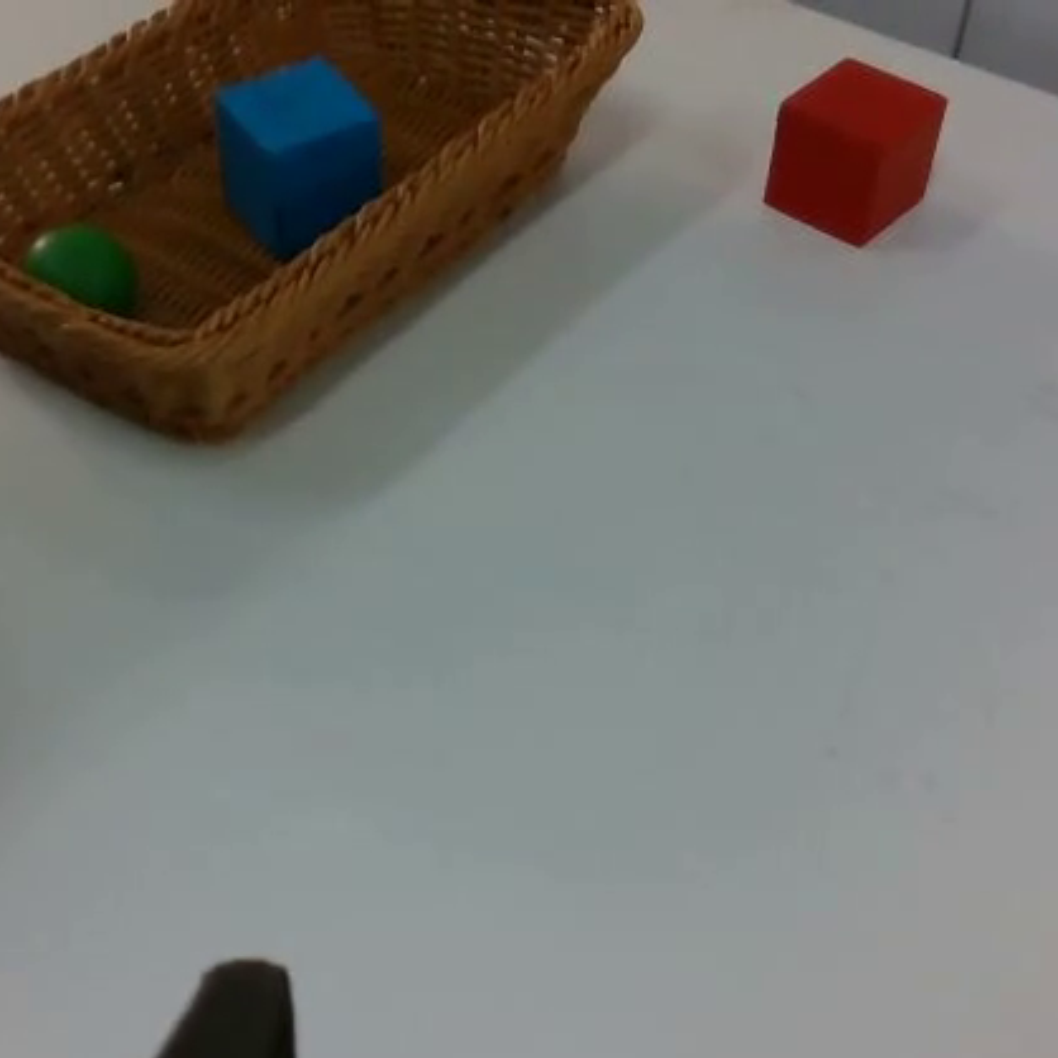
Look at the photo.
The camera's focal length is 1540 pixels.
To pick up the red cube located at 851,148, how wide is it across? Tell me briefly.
The red cube located at 851,148: about 7.1cm.
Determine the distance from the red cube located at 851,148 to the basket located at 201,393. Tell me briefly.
About 28.6cm, straight-line.
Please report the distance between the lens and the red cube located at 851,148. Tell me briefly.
62.4cm.
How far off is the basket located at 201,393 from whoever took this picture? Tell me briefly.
Close to 55.4cm.
